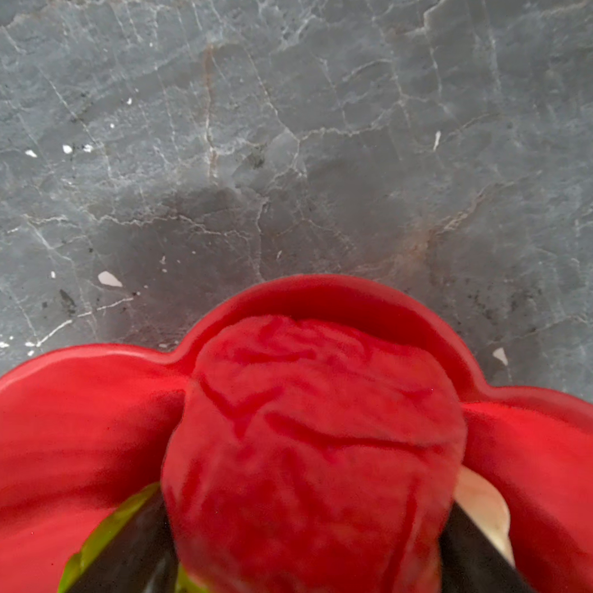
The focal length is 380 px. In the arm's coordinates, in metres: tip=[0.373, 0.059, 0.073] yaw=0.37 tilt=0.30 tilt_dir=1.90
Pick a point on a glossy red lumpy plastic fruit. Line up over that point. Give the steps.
Glossy red lumpy plastic fruit: at (317, 443)
Where the gripper would land: (299, 498)
Error right in the picture ~ 0.003 m
Error up in the picture ~ 0.026 m
Picture right, in the arm's axes = (cos(yaw), sin(yaw)) = (cos(0.37), sin(0.37)) = (0.932, 0.362)
Picture up, in the arm's axes = (-sin(yaw), cos(yaw)) = (-0.362, 0.932)
Move = error right * picture right + error up * picture up = 0.003 * (0.932, 0.362) + 0.026 * (-0.362, 0.932) = (-0.007, 0.025) m
New position = tip + move = (0.373, 0.059) + (-0.007, 0.025) = (0.366, 0.084) m
Distance to move = sqrt((-0.007)**2 + 0.025**2) = 0.026 m
Already lined up (within 0.02 m)? 0.026 >= 0.02, so no
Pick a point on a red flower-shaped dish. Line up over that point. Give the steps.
Red flower-shaped dish: at (62, 436)
Where the gripper would land: (299, 498)
Error right in the picture ~ -0.077 m
Error up in the picture ~ 0.000 m
Picture right, in the arm's axes = (cos(yaw), sin(yaw)) = (cos(0.37), sin(0.37)) = (0.932, 0.362)
Picture up, in the arm's axes = (-sin(yaw), cos(yaw)) = (-0.362, 0.932)
Move = error right * picture right + error up * picture up = -0.077 * (0.932, 0.362) + 0.000 * (-0.362, 0.932) = (-0.072, -0.028) m
New position = tip + move = (0.373, 0.059) + (-0.072, -0.028) = (0.301, 0.031) m
Distance to move = sqrt((-0.072)**2 + (-0.028)**2) = 0.077 m
Already lined up (within 0.02 m)? 0.077 >= 0.02, so no
